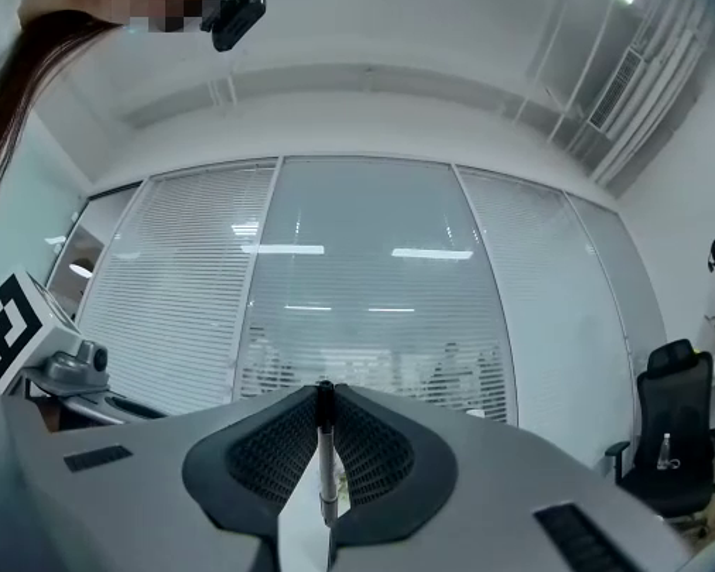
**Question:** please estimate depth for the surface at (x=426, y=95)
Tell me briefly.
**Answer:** Roughly 1.66 m.

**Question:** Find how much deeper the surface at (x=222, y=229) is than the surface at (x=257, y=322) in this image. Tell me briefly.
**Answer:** Just about 0.16 m.

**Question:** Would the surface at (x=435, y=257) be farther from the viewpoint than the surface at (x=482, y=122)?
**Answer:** No.

